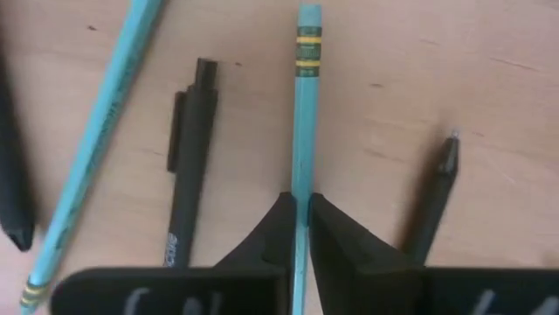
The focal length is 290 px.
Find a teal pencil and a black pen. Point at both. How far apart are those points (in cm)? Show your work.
Teal pencil: at (303, 131), depth ≈ 9.6 cm
Black pen: at (189, 166), depth ≈ 9.9 cm
Offset across the image ≈ 4.1 cm
Depth offset = 9.9 - 9.6 = 0.3 cm
Distance = √(offset across the image² + depth offset²) = √(4.1² + 0.3²) = 4.1 cm
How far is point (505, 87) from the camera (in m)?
0.094
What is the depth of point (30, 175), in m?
0.104
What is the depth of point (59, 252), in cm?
11.7
